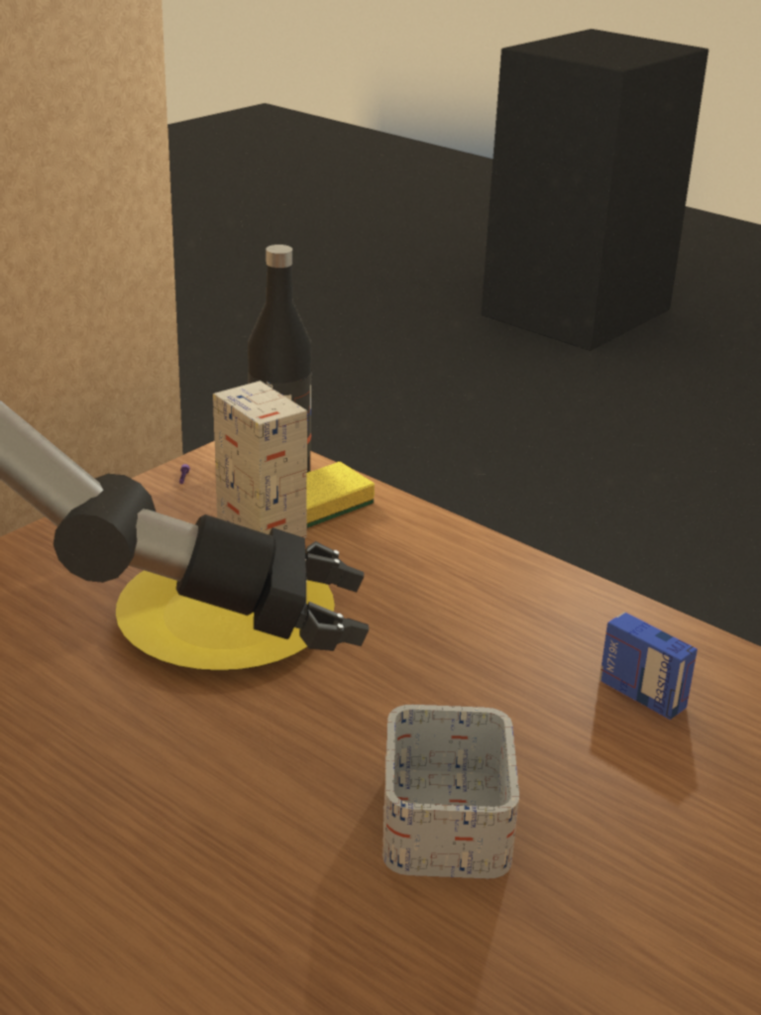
### Distance, the sponge @ <336, 493> to the bin @ <450, 774>?
[a] 1.049m
[b] 0.483m
b

### What's the depth to the bin @ <450, 774>?
[a] 3.500m
[b] 5.987m
[c] 1.197m
[d] 2.047m
c

### Find the distance between the box @ <647, 664> and the point at <518, 739>.
[a] 0.213m
[b] 0.147m
b

### depth from camera for the sponge @ <336, 493>
[a] 1.588m
[b] 0.828m
[c] 0.431m
[d] 3.048m
a

